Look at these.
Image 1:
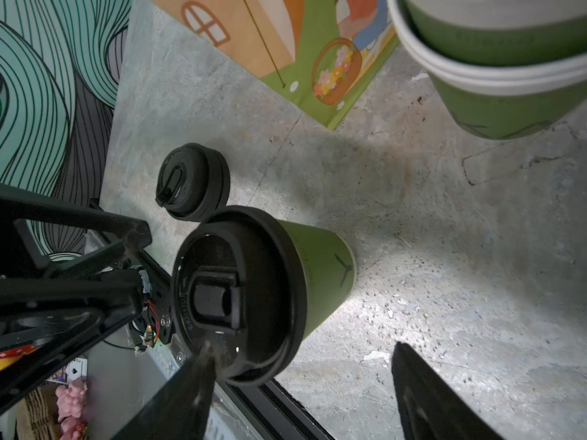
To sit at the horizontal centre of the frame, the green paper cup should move left.
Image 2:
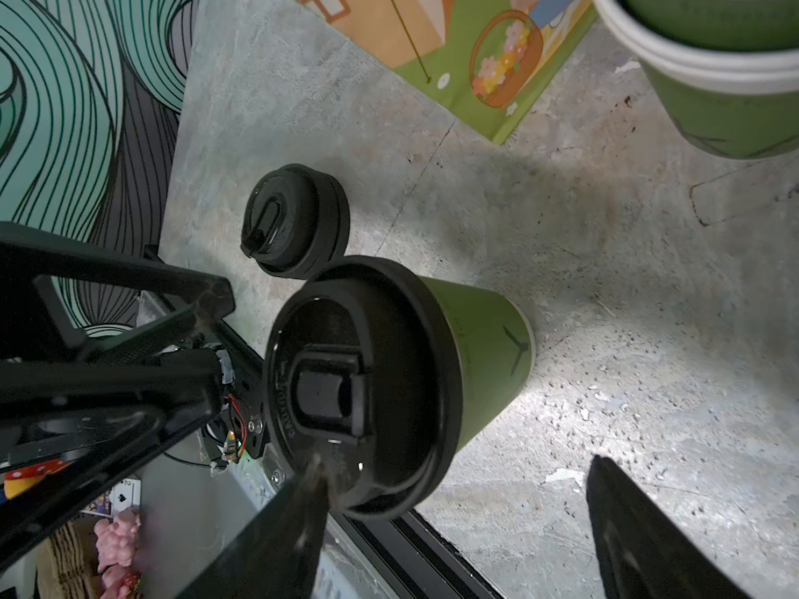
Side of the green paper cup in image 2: right.
